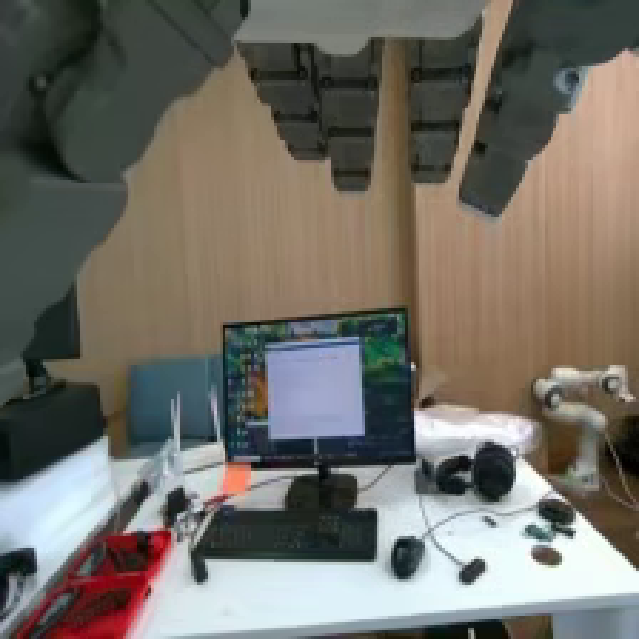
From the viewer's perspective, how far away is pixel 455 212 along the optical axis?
95.94 inches

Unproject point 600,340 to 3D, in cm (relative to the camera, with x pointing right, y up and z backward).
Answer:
(183.4, -11.4, -256.4)

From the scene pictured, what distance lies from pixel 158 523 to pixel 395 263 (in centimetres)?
201.8

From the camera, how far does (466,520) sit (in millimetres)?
947

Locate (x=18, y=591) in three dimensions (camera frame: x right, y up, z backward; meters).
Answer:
(-0.678, -0.459, -0.865)

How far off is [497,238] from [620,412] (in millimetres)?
1256

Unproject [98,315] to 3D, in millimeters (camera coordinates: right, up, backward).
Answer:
(-1556, 15, -2684)

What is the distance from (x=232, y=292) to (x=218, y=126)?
854mm

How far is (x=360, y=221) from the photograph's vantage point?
2684 millimetres

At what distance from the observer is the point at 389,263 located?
8.852 ft

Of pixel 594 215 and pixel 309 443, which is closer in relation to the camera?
pixel 309 443

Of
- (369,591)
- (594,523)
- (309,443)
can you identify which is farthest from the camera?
(594,523)

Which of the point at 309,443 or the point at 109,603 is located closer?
the point at 109,603

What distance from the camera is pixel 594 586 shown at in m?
0.74

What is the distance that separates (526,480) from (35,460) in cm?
133.4

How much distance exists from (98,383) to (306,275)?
155.7cm

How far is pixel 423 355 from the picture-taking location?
2.46m

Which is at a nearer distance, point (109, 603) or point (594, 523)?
point (109, 603)

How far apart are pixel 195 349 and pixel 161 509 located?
1667 millimetres

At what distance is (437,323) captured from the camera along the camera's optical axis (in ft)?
8.04

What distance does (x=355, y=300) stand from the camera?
8.876 ft

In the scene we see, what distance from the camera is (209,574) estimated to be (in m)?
0.87

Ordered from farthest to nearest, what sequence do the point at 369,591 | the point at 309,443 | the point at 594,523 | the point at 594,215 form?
1. the point at 594,215
2. the point at 594,523
3. the point at 309,443
4. the point at 369,591
